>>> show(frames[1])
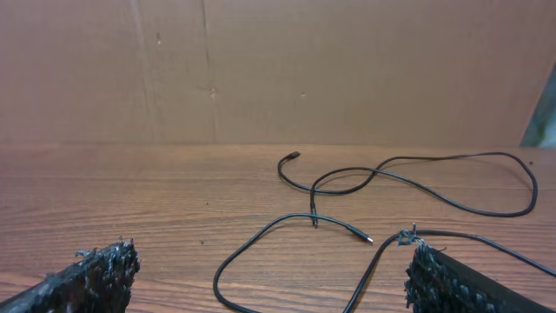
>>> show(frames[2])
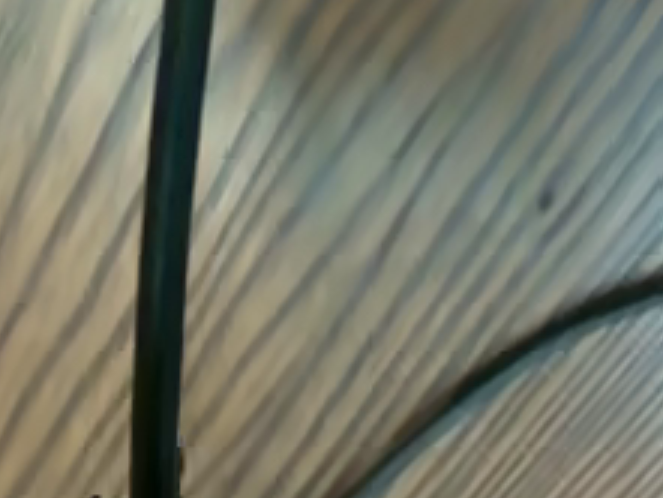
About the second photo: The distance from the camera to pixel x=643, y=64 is 15.1 centimeters.
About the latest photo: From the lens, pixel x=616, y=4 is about 14.7 centimeters away.
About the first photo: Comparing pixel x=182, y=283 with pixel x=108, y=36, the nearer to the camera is pixel x=182, y=283.
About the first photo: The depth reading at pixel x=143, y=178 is 50.9 centimeters.
